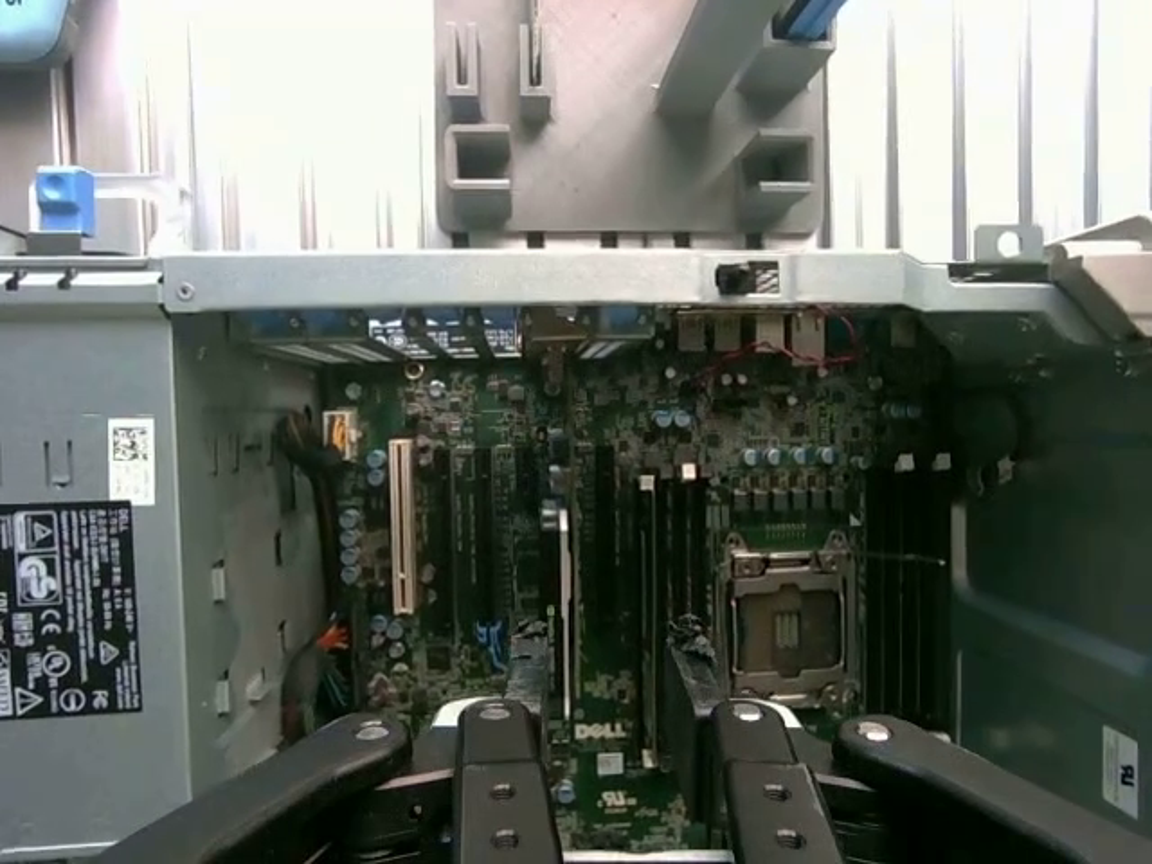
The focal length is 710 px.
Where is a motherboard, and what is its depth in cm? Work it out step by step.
Location: (589, 495)
Edge pixels: (353, 613), (865, 558)
Size in pixels = √((865 − 353)² + (613 − 558)²) = 515 px
Real size ≈ 26.7 cm
Distance = focal length × real size ÷ size in pixels = 710 × 26.7 ÷ 515 = 36.8 cm
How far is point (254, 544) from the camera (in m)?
0.271
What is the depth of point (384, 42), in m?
0.371
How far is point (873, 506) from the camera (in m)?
0.376
